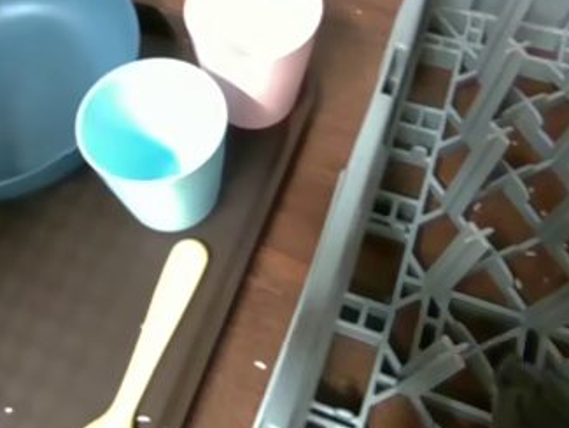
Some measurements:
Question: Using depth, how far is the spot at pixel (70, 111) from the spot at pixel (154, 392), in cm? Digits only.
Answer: 19.8

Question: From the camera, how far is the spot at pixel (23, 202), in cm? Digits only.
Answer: 35.0

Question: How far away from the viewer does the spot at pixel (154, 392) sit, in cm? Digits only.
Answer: 30.2

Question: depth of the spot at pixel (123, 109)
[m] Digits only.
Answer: 0.305

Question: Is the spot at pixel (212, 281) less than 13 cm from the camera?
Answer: Nope

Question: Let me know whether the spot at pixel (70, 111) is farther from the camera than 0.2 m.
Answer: Yep

